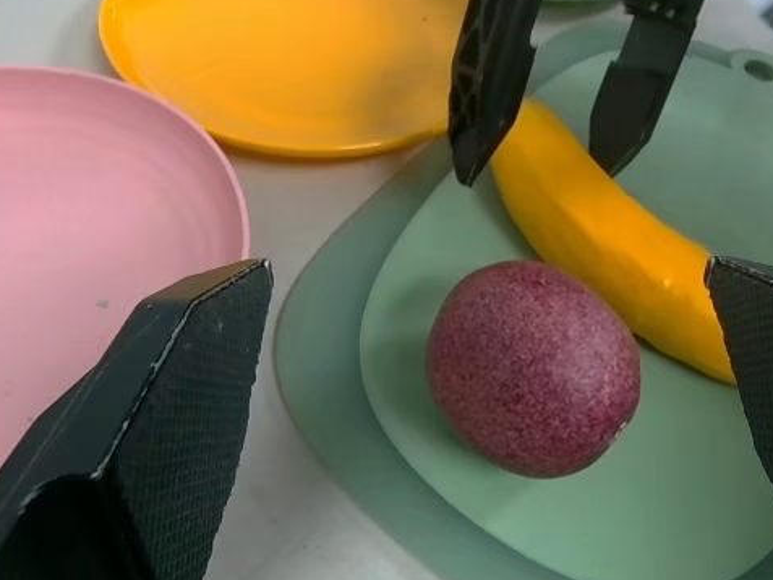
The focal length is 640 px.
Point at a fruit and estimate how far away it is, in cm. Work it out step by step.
Position in the image: (532, 360)
Endpoints: (446, 300), (615, 436)
Span in the image = sqrt((615 - 446)**2 + (436 - 300)**2) = 217 px
Real span ~ 5.6 cm
Depth = focal length * real span / span in the image = 640 * 5.6 / 217 = 16.5 cm
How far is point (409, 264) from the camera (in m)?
0.232
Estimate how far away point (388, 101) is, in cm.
29.1
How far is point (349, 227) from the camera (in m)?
0.241
